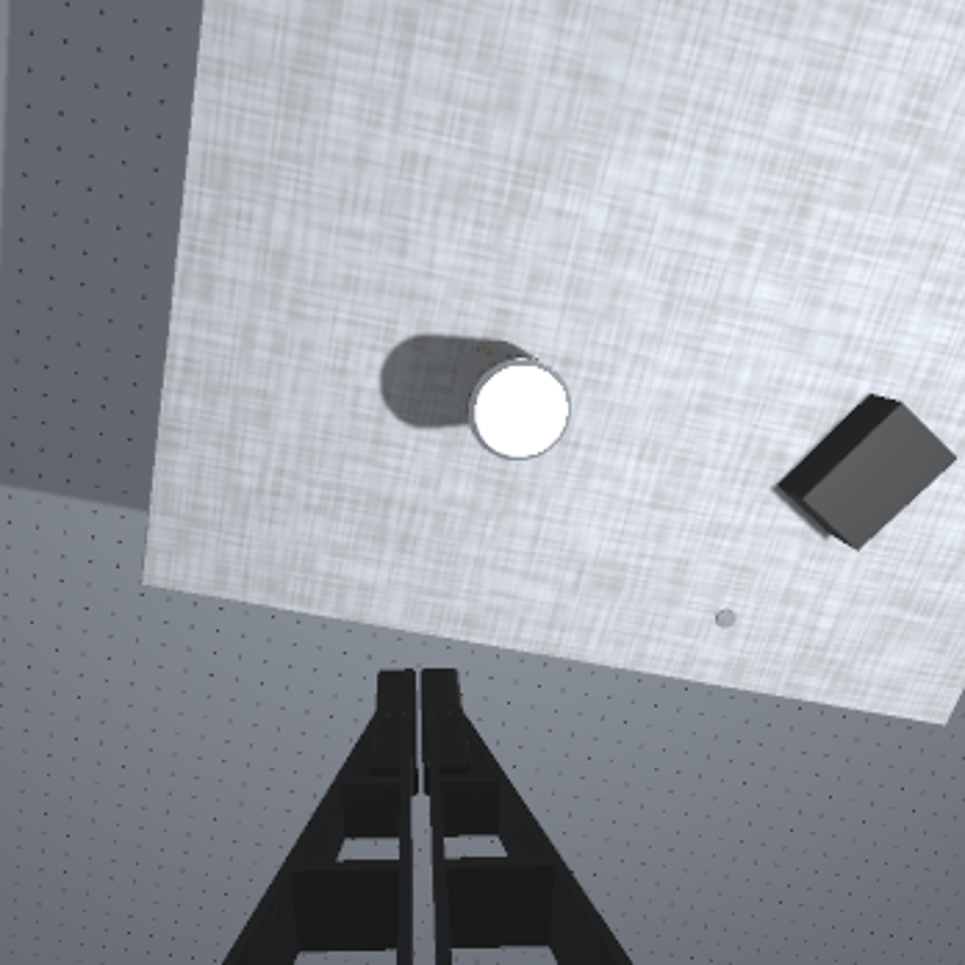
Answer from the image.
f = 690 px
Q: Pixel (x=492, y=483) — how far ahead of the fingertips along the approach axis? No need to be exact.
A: 16 in from the fingertips.
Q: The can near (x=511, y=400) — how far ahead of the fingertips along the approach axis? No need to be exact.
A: 11 in from the fingertips.
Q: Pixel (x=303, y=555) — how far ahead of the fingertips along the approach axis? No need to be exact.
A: 16 in from the fingertips.
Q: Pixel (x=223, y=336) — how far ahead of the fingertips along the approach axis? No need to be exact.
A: 16 in from the fingertips.
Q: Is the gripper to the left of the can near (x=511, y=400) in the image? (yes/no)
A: yes
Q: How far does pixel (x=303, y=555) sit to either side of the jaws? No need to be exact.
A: Maybe 4 in left.
